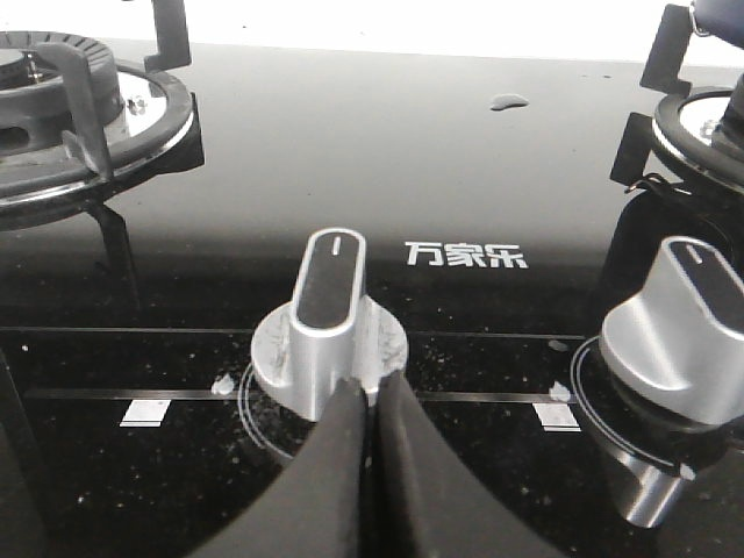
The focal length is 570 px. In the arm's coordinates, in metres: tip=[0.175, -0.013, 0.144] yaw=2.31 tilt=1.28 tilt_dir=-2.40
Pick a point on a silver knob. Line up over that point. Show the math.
Silver knob: at (328, 315)
Spot straight below the gripper: (365, 509)
Gap right in the picture ~ -0.010 m
Gap up in the picture ~ 0.024 m
Picture right, in the arm's axes = (cos(yaw), sin(yaw)) = (cos(2.31), sin(2.31)) = (-0.674, 0.739)
Picture up, in the arm's axes = (-sin(yaw), cos(yaw)) = (-0.739, -0.674)
Move = gap right * picture right + gap up * picture up = -0.010 * (-0.674, 0.739) + 0.024 * (-0.739, -0.674) = (-0.011, -0.024) m
Goal = tip + move = (0.175, -0.013) + (-0.011, -0.024) = (0.164, -0.037) m
Distance to move = sqrt((-0.011)**2 + (-0.024)**2) = 0.026 m
Lined up before the move (within 0.02 m)? 0.026 >= 0.02, so no
